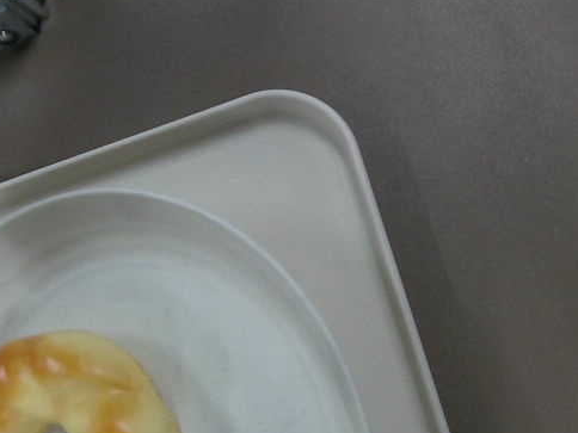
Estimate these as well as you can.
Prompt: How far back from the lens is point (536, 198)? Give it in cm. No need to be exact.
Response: 20cm.

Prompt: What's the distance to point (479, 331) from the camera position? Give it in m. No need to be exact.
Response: 0.20m.

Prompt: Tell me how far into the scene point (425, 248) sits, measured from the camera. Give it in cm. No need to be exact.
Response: 21cm.

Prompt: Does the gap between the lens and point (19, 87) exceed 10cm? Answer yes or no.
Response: Yes.

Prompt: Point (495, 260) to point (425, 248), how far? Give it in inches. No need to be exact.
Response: 1in.

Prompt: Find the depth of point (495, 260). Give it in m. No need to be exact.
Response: 0.20m.

